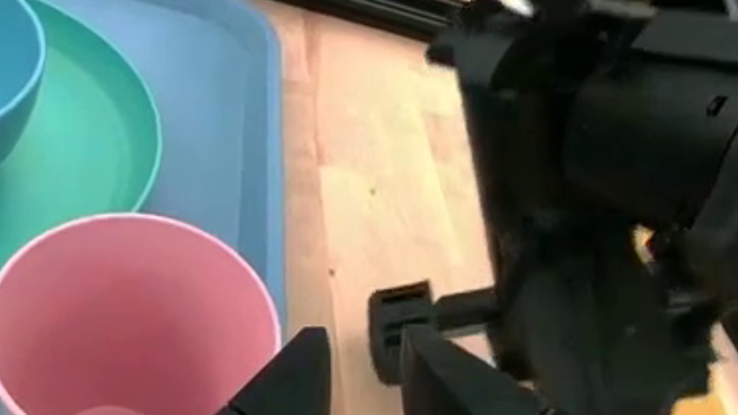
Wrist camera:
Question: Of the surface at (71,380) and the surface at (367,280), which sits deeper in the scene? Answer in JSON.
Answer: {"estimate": "surface at (367,280)"}

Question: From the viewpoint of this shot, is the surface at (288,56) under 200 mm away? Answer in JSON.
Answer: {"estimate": false}

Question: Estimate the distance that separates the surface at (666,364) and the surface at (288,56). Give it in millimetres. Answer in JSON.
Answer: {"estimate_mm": 369}

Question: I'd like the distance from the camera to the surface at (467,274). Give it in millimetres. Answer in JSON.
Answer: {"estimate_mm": 409}

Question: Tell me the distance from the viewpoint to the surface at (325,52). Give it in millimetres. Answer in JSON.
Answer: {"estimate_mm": 535}

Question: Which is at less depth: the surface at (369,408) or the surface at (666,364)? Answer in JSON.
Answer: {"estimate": "surface at (666,364)"}

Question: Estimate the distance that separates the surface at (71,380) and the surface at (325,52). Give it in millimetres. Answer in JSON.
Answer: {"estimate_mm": 372}

